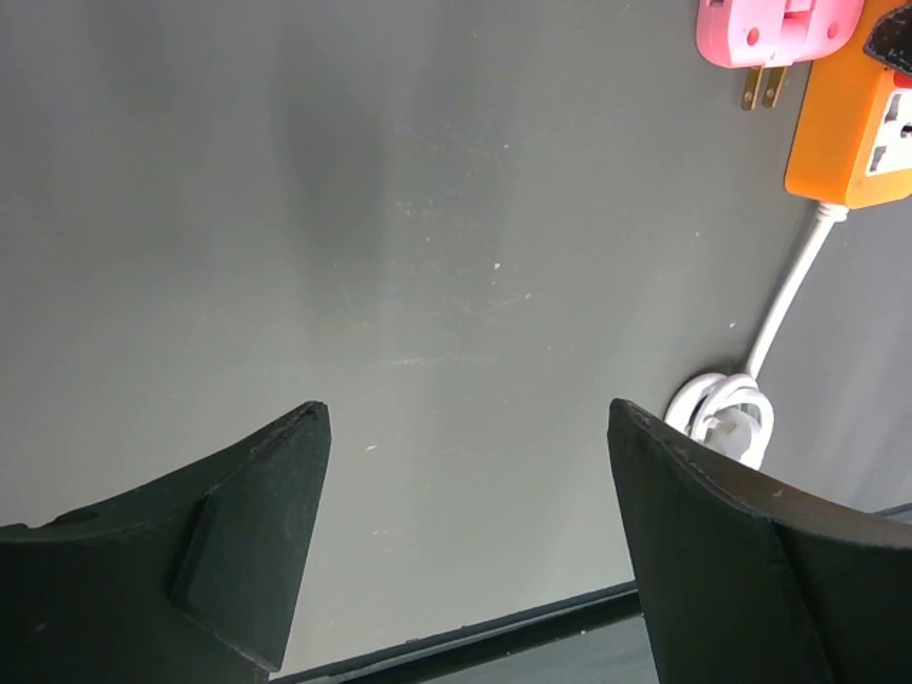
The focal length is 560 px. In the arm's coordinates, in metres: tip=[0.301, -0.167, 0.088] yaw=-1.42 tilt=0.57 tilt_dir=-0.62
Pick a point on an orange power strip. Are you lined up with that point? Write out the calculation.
Orange power strip: pixel (850, 160)
Where the gripper would land: (388, 312)
Error right in the picture ≈ 0.185 m
Error up in the picture ≈ 0.048 m
Picture right, in the arm's axes = (cos(yaw), sin(yaw)) = (cos(-1.42), sin(-1.42)) = (0.150, -0.989)
Picture up, in the arm's axes = (-sin(yaw), cos(yaw)) = (0.989, 0.150)
Move = error right · picture right + error up · picture up = 0.185 · (0.150, -0.989) + 0.048 · (0.989, 0.150) = (0.075, -0.176) m
New position = tip + move = (0.301, -0.167) + (0.075, -0.176) = (0.376, -0.343) m
Distance to move = √(0.075² + (-0.176)²) = 0.191 m
Lined up (within 0.02 m)? 0.191 ≥ 0.02, so no
